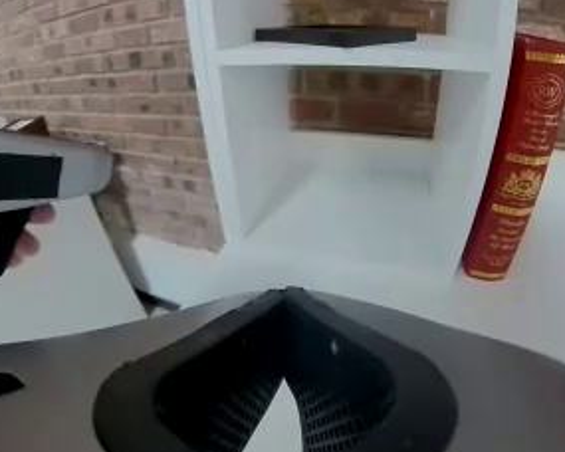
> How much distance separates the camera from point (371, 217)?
Approximately 0.424 m.
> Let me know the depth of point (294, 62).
Approximately 0.235 m.
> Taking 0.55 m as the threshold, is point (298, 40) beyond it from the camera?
Nope.
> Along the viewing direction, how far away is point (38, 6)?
Approximately 0.587 m.
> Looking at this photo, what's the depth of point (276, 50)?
Approximately 0.233 m.
